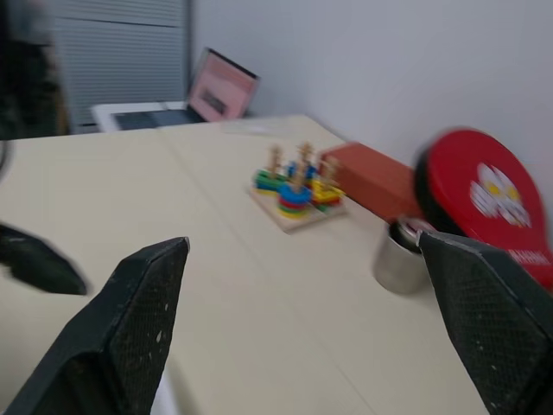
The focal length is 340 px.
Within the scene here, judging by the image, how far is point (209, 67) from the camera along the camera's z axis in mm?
1008

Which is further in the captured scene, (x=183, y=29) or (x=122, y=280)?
(x=183, y=29)

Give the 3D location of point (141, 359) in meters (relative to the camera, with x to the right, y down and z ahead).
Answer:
(-0.027, 0.031, 0.069)

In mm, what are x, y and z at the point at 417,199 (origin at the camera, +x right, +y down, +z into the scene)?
(185, -10, 433)

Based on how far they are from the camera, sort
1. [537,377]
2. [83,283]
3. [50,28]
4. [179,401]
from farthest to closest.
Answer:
1. [50,28]
2. [179,401]
3. [83,283]
4. [537,377]

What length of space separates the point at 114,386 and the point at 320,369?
290 millimetres

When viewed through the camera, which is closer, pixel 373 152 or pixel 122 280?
pixel 122 280

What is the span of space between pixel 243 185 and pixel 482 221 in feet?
1.105

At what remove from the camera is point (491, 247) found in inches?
3.11

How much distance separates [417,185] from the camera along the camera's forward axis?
1.429 ft

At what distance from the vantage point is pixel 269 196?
1.700ft

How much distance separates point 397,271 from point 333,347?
0.404 feet

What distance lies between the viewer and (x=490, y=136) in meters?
0.510

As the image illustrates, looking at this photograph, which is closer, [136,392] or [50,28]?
[136,392]

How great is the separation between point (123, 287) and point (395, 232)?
0.375 meters

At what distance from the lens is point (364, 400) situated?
29.7 cm

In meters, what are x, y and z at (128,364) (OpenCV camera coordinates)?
(-0.027, 0.030, 0.064)

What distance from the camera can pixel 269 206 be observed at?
0.500 metres

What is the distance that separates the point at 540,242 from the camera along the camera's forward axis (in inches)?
16.80

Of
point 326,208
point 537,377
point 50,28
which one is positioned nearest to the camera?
point 537,377

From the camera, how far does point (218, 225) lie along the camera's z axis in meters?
0.465

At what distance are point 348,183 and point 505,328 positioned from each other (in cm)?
50.5

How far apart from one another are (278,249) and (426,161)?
22.2 centimetres
